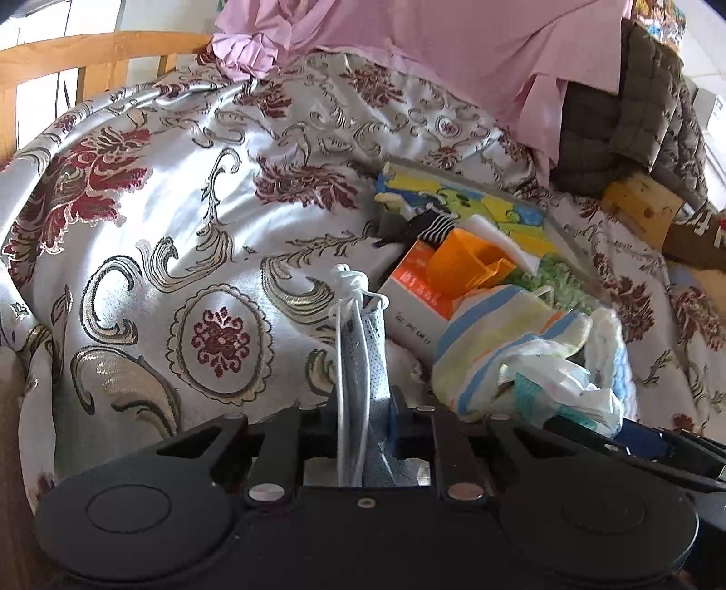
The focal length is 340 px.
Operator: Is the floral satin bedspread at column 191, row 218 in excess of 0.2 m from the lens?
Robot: Yes.
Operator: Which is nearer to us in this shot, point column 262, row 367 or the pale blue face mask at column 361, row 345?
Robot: pale blue face mask at column 361, row 345
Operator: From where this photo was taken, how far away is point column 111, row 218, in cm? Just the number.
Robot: 15.9
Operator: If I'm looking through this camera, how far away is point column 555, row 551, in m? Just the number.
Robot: 0.039
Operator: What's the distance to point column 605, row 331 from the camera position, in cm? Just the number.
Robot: 21.6
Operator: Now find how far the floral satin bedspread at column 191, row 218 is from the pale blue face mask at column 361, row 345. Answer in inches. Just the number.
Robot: 8.0
